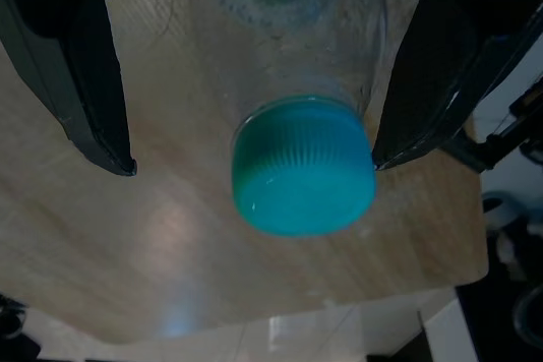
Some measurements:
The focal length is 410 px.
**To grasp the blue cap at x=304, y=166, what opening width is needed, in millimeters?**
roughly 30 millimeters

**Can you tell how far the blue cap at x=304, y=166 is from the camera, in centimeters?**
The camera is 8.1 centimeters from the blue cap at x=304, y=166.

